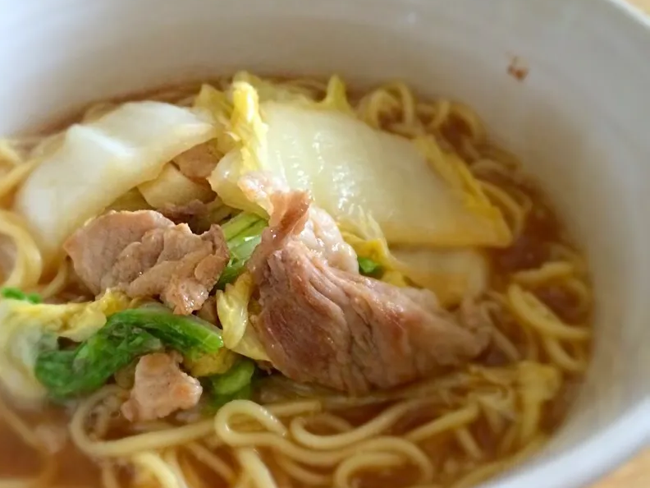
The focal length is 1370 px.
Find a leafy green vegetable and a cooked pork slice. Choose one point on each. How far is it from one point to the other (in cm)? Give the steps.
Leafy green vegetable: pixel (121, 348), depth ≈ 29.3 cm
Cooked pork slice: pixel (349, 315), depth ≈ 29.6 cm
Gap across the image ≈ 4.9 cm
Depth gap = 29.6 - 29.3 = 0.3 cm
Straight-line distance = √(gap across the image² + depth gap²) = √(4.9² + 0.3²) = 4.9 cm
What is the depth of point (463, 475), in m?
0.288
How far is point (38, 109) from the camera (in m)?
0.364
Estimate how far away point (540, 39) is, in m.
0.329
